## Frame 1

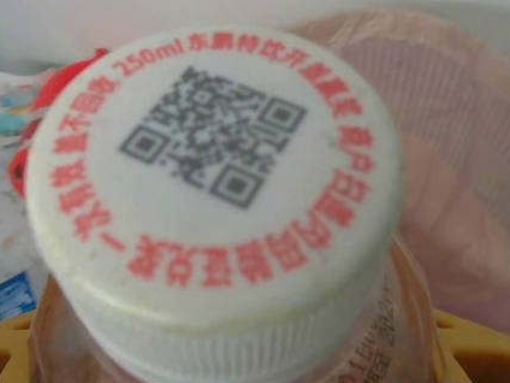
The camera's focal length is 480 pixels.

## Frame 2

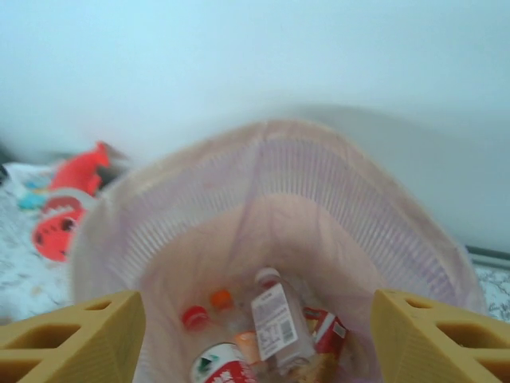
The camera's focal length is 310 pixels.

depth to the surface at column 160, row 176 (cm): 28.1
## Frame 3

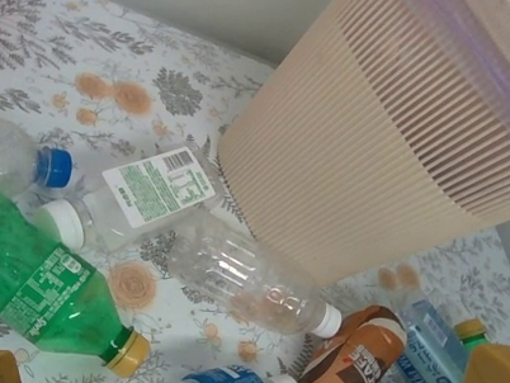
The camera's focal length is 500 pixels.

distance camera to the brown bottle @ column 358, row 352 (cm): 43.3
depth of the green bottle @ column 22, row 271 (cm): 30.0
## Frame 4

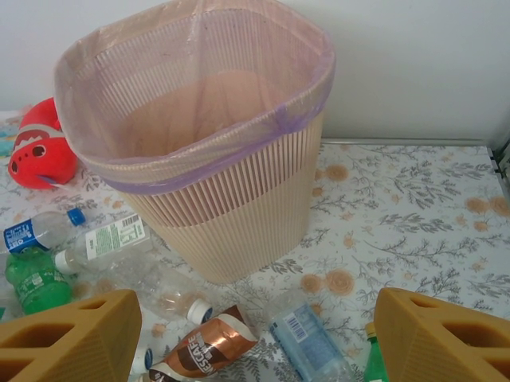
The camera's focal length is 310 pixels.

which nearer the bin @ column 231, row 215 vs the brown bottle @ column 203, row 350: bin
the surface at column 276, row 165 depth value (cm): 28.8
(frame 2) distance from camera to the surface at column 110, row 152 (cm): 61.3
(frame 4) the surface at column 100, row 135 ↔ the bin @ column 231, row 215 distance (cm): 14.8
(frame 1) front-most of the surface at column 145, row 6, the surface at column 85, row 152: surface at column 85, row 152
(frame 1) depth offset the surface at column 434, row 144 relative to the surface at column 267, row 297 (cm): 30.5
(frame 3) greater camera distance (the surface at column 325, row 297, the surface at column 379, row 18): surface at column 325, row 297
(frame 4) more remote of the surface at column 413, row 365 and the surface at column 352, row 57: surface at column 352, row 57
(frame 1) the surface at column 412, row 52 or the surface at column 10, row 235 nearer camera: surface at column 412, row 52
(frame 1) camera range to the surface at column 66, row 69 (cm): 61.7
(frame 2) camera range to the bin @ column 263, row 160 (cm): 32.0
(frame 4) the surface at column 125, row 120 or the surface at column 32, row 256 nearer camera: surface at column 125, row 120
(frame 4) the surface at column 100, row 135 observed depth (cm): 30.2
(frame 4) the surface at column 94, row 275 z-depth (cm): 50.7
